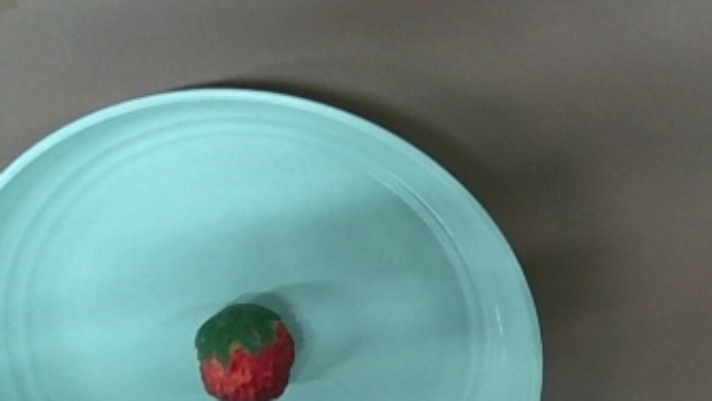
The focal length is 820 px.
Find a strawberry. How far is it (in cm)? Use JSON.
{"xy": [246, 349], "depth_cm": 26.0}
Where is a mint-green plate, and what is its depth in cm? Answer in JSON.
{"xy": [166, 206], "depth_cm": 27.3}
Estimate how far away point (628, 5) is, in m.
0.259
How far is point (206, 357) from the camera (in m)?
0.262
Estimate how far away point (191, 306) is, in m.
0.284
